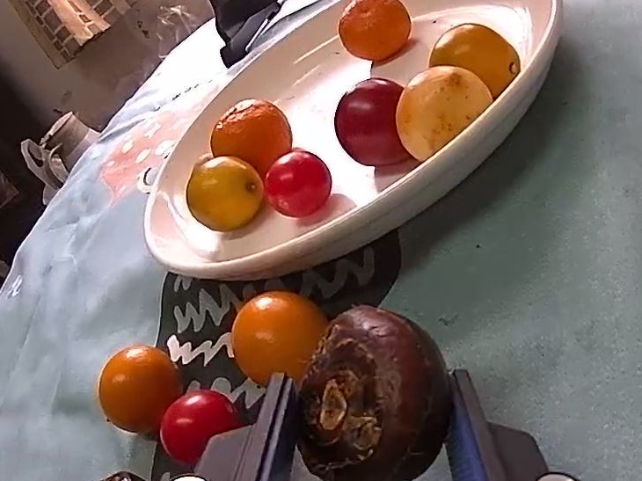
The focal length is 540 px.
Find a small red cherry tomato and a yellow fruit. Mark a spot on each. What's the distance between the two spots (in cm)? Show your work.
Small red cherry tomato: at (300, 179), depth ~ 23.2 cm
Yellow fruit: at (441, 99), depth ~ 19.0 cm
Offset across the image ~ 6.1 cm
Depth offset = 23.2 - 19.0 = 4.2 cm
Total distance = sqrt(offset across the image**2 + depth offset**2) = sqrt(6.1**2 + 4.2**2) = 7.4 cm
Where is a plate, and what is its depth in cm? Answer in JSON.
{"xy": [304, 72], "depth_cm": 37.1}
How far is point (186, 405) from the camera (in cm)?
18.2
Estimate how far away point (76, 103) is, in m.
1.46
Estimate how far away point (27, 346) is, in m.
0.36
